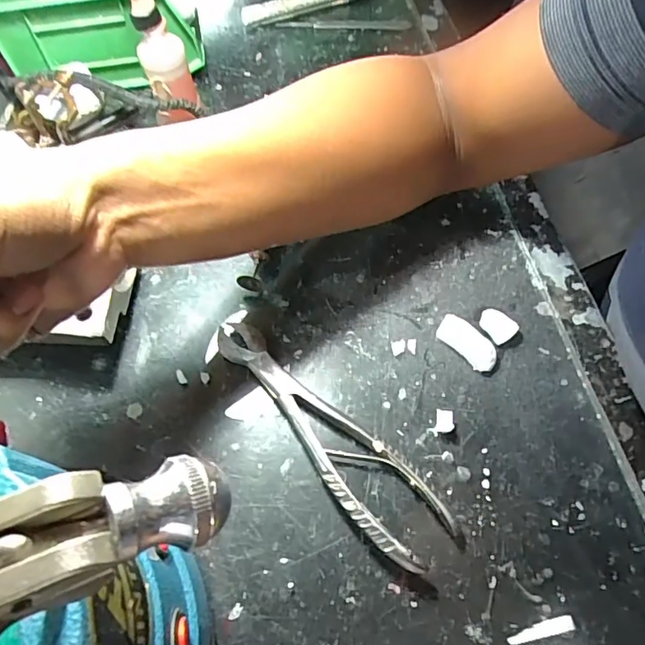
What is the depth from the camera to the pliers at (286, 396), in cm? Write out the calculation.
Opposite edges: (218, 336), (425, 570)
Physical span parallel to the image plane: about 19.8 cm
Span in pixels = sqrt((425 - 218)^2 + (570 - 336)^2) = 312 px
Focal length: about 530 px
Distance from the camera = focal length * physical span / span in pixels = 530 * 19.8 / 312 = 33.6 cm
